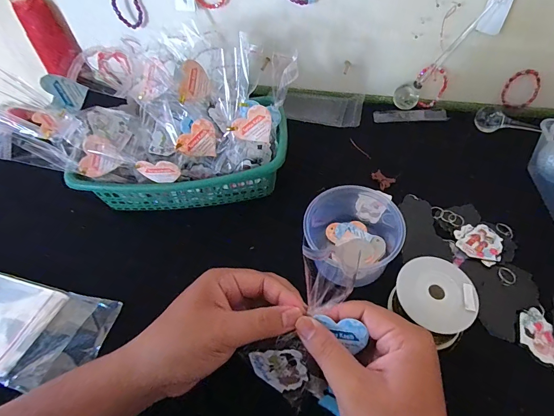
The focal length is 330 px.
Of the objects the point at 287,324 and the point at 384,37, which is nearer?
the point at 287,324

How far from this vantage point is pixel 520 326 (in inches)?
11.88

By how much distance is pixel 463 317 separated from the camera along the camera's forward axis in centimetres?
26.9

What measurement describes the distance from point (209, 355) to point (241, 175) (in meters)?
0.19

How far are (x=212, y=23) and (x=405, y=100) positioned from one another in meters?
0.32

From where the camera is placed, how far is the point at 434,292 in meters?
0.28

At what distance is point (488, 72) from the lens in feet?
1.51

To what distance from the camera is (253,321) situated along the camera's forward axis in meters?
0.26

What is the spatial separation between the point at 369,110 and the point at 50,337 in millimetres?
470

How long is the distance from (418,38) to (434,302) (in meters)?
0.37

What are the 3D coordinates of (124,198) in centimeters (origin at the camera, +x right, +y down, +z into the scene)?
(-17.4, -1.3, 40.8)

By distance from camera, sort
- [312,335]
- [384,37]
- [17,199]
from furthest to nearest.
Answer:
[17,199] > [384,37] > [312,335]

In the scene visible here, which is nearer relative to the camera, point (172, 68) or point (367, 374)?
point (367, 374)

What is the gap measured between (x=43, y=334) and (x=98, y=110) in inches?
9.10

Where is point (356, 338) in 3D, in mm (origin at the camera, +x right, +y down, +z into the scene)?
(60, 96, 253)

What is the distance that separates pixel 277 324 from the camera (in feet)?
0.85

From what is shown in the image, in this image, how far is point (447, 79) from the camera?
479 mm

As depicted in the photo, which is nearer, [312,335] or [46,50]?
[312,335]

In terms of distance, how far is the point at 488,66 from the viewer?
45.5 centimetres

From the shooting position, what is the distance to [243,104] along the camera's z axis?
38.2 centimetres

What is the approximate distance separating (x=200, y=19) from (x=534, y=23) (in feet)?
1.56

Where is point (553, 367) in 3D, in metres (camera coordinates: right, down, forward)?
(0.240, 0.137, 0.280)

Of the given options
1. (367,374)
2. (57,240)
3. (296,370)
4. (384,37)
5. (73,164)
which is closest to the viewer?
(367,374)
